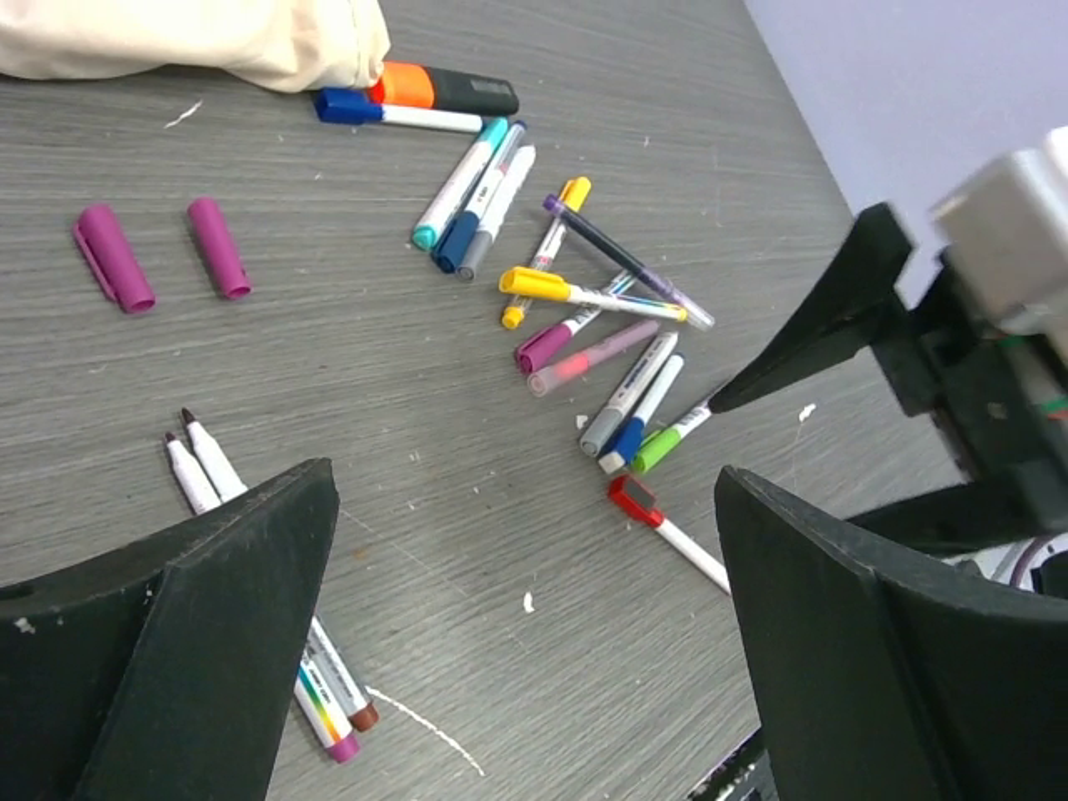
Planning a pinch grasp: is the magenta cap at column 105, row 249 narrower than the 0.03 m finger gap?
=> Yes
